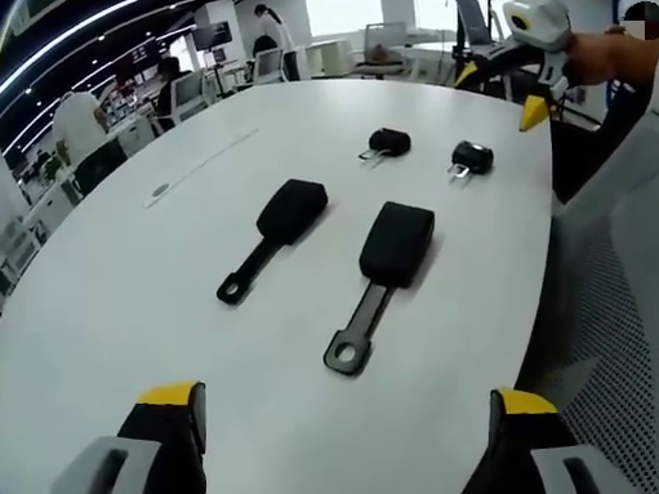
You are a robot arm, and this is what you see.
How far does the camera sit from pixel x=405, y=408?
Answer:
Estimated at 15.1 cm.
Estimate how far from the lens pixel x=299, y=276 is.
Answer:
It's roughly 24.1 cm from the lens.
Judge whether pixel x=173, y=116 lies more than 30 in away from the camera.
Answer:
Yes
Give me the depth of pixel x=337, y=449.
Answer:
About 13.8 cm.
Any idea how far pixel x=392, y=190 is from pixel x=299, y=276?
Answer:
Around 15.1 cm, point to point.
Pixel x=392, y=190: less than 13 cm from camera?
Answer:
No
